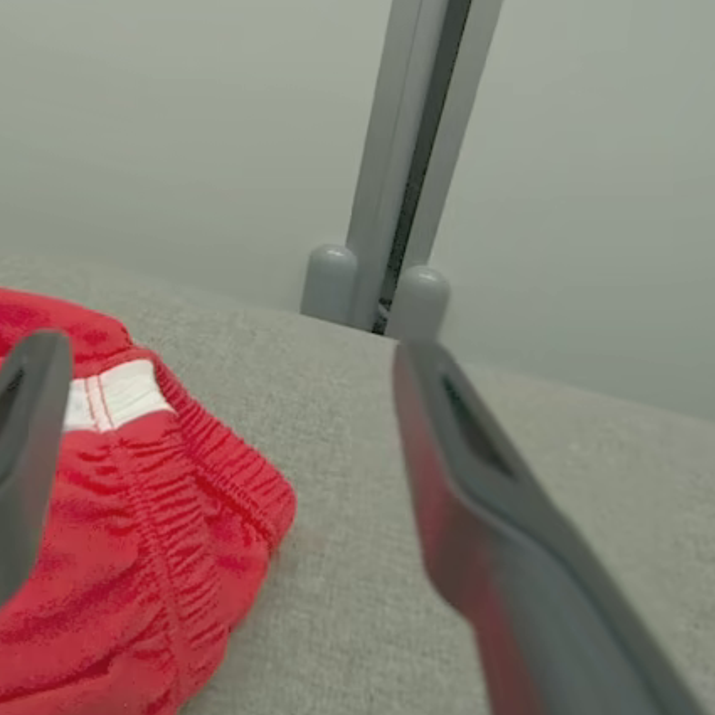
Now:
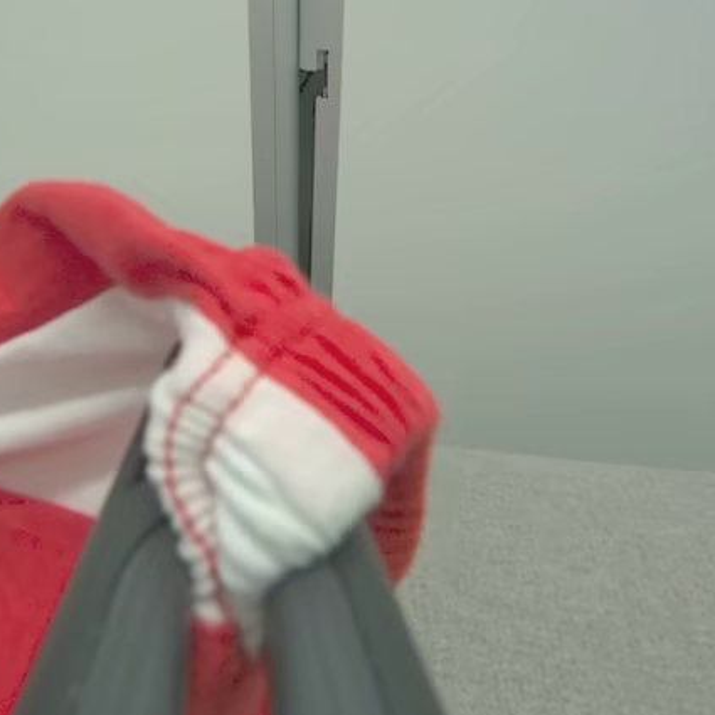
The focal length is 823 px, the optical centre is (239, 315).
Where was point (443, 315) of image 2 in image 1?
[572, 235]
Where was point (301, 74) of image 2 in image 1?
out of view
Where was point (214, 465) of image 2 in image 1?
moved
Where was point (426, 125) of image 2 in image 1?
[612, 3]
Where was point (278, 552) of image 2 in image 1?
moved
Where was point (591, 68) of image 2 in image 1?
out of view
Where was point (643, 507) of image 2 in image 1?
out of view
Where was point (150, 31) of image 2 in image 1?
out of view
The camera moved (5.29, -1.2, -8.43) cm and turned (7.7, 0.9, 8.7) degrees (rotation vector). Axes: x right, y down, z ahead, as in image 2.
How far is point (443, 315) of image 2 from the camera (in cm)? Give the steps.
Match in image 1: (572, 235)
Lens distortion: small
With the camera's turn undone = (572, 235) rotated by (-7.7, -0.9, -8.7) degrees = (547, 298)
Disparity in x = 547 − 443 = 104 px
Pixels from centre = 547 − 239 = 308 px
Depth = (focal length × move right − pixels from centre × move ahead) ÷ disparity = (823 × 5.29 − 308 × (-8.43)) ÷ 104 = (4353.67 − (-2596.44)) ÷ 104 = 6950.11 ÷ 104 = 66.8 cm
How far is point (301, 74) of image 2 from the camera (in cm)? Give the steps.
Match in image 1: out of view, so can't triangulate
Estimated depth ≈ 61.5 cm
